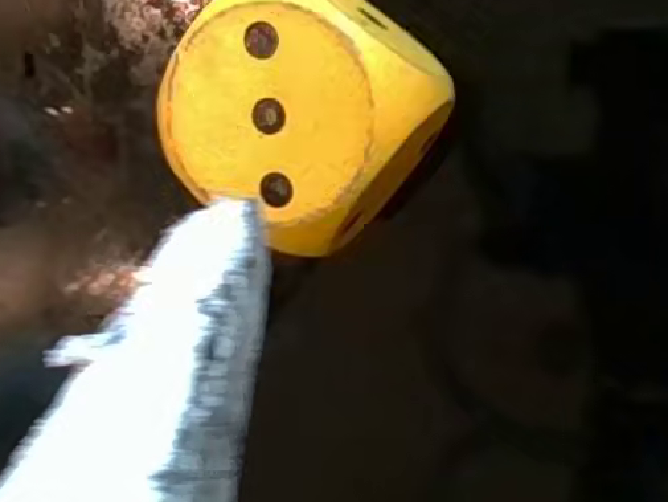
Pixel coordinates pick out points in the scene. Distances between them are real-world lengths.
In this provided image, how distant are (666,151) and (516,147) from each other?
0.123 ft

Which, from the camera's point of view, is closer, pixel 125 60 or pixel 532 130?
pixel 532 130

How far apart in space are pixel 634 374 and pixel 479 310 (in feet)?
0.144

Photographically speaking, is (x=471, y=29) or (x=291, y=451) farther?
(x=291, y=451)

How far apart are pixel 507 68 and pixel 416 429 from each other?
10.2 cm

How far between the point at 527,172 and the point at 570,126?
0.016m

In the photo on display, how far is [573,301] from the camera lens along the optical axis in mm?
220

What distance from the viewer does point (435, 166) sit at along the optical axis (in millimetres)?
226

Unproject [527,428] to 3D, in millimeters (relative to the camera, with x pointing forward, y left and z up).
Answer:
(228, -53, -49)

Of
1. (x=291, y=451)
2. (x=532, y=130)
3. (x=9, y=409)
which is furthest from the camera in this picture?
(x=9, y=409)

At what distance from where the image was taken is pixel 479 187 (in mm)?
223

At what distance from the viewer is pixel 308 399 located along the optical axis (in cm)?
24.8

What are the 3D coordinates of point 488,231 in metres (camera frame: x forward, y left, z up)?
(0.224, -0.042, 0.005)

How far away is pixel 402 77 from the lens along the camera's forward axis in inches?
7.33

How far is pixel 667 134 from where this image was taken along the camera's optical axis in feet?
0.681

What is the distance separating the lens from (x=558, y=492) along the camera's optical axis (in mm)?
228

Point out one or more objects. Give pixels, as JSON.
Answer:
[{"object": "die", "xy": [300, 103]}]

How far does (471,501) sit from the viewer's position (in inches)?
9.31
